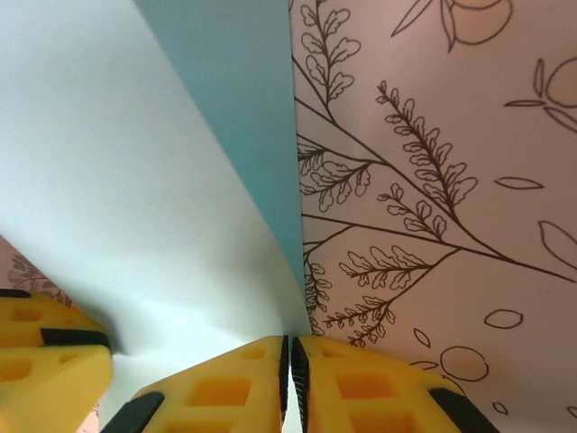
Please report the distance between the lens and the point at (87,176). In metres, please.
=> 0.097 metres
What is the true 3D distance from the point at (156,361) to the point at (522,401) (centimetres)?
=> 11.1 centimetres
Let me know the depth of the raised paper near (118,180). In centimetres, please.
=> 9.3 centimetres
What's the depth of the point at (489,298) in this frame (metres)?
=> 0.066 metres
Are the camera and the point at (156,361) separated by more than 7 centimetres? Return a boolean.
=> true
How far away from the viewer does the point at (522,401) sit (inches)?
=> 2.7 inches
